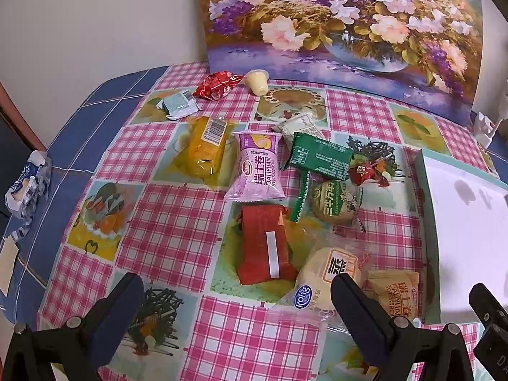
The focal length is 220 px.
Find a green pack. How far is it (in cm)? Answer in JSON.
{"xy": [320, 156], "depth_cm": 23.5}
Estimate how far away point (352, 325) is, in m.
0.078
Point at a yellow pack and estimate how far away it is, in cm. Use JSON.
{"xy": [204, 151], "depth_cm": 25.2}
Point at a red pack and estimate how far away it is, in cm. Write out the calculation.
Position in the image: (266, 249)
Endpoints: (259, 204), (267, 281)
Apparent span = √((267 − 259)² + (281 − 204)²) = 77 px
Real span ≈ 7.6 cm
Distance = focal length × real span / apparent span = 220 × 7.6 / 77 = 21.7 cm
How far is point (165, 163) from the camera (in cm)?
30.8
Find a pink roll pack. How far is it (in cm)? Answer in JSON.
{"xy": [257, 169], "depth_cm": 23.2}
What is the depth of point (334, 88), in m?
0.342
